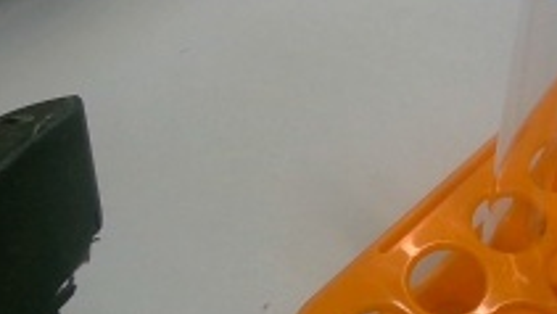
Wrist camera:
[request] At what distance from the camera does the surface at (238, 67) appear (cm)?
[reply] I'd estimate 28.7 centimeters.
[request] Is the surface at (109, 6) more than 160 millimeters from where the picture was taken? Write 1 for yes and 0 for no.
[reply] 1
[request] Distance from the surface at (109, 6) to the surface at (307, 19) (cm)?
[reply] Roughly 13.7 centimeters.
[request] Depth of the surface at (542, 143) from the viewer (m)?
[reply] Approximately 0.120 meters.
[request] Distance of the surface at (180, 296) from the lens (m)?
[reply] 0.211 meters from the camera.
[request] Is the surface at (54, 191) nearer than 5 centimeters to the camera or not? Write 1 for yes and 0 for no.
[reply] 0
